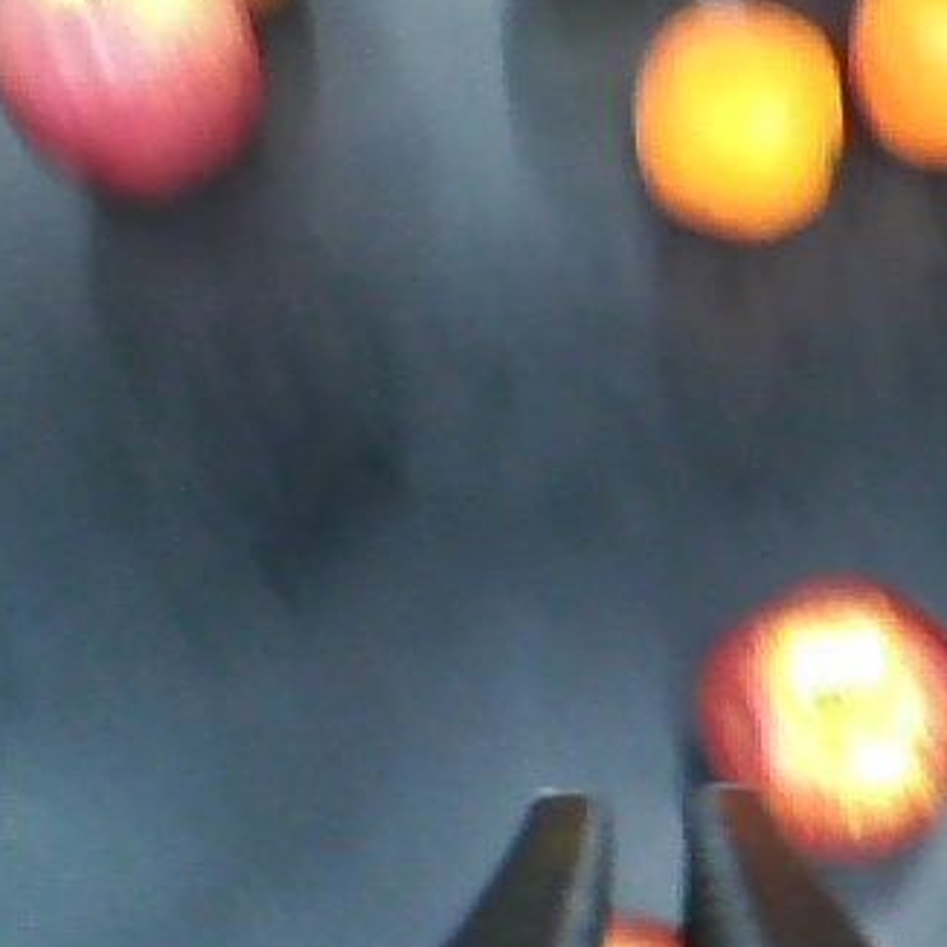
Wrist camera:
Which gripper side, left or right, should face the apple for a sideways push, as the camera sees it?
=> right
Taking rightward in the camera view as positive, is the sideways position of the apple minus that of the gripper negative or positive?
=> positive
